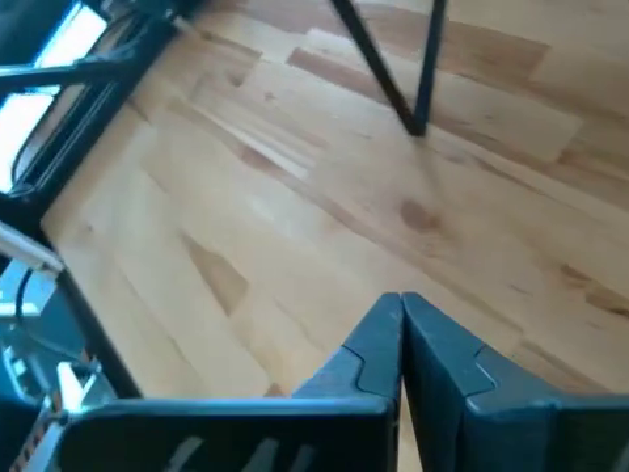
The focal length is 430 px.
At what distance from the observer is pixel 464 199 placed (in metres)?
0.28

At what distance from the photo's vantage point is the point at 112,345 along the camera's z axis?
424 millimetres

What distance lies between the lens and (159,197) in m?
0.46

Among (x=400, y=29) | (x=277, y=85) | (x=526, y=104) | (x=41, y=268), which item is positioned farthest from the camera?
(x=41, y=268)

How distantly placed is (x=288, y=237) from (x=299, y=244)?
0.042 feet

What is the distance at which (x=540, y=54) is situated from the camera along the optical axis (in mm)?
282

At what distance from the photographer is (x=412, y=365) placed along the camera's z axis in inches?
3.40

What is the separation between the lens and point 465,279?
260 millimetres

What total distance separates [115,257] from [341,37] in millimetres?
321

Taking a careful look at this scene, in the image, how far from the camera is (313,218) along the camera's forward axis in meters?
0.34

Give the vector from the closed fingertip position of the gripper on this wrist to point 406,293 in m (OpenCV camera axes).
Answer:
(0.001, -0.004, -0.001)

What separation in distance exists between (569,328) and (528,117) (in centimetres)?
14.2

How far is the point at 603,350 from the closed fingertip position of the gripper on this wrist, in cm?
16.9

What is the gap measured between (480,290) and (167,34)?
516mm

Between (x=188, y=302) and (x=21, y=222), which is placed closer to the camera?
(x=188, y=302)

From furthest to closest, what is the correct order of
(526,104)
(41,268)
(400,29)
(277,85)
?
1. (41,268)
2. (277,85)
3. (400,29)
4. (526,104)

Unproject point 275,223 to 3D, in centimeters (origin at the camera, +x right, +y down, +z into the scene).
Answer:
(-3.1, -1.0, 36.3)

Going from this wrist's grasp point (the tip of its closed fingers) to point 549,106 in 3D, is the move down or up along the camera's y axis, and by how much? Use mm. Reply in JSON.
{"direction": "up", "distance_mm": 105}

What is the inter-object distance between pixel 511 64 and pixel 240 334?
11.39 inches

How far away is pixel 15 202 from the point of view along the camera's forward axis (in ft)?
1.82

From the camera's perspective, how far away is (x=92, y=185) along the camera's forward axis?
0.55 meters

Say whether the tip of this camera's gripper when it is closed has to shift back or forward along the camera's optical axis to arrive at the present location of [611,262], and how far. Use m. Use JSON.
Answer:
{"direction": "forward", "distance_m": 0.110}

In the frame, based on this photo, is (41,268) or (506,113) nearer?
(506,113)

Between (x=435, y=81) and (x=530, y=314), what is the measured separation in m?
0.19

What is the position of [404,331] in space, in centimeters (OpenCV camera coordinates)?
(1.8, 1.9, 8.1)

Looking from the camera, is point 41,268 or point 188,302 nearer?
point 188,302

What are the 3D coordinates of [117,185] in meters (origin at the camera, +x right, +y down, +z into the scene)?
(-0.226, -0.058, 0.516)
